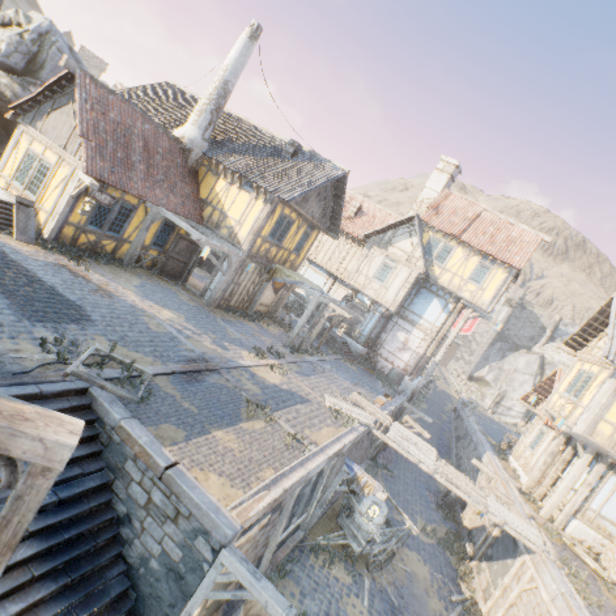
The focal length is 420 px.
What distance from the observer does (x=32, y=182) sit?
14896mm

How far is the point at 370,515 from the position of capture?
12809 mm

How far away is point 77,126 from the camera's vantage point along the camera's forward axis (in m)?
13.7

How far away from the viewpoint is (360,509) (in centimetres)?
1399

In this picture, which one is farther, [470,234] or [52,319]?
[470,234]

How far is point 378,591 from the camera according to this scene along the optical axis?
44.0 ft

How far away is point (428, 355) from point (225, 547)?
69.8 feet

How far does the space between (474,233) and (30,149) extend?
76.6 ft

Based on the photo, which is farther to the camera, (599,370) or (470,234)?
(470,234)

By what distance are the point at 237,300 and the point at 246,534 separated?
13799 mm

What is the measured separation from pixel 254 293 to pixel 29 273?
1117cm

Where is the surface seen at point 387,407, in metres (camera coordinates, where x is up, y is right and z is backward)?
(-4.86, 3.95, -20.82)

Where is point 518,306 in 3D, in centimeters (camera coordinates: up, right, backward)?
(31, 3019, -5980)

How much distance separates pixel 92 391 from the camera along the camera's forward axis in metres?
8.56

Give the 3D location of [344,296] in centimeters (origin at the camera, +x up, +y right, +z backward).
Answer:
(85, 249, -2826)

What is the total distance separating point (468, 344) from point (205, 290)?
4804cm

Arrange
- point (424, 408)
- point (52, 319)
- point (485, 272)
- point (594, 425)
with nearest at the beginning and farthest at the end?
point (52, 319) < point (594, 425) < point (485, 272) < point (424, 408)

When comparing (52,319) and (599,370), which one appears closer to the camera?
(52,319)

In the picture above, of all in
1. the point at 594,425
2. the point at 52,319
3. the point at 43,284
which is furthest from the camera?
the point at 594,425

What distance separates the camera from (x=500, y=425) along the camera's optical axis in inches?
1496

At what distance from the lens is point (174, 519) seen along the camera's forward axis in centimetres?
763

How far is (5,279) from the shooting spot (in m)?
10.7

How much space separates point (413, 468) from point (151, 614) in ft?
65.3
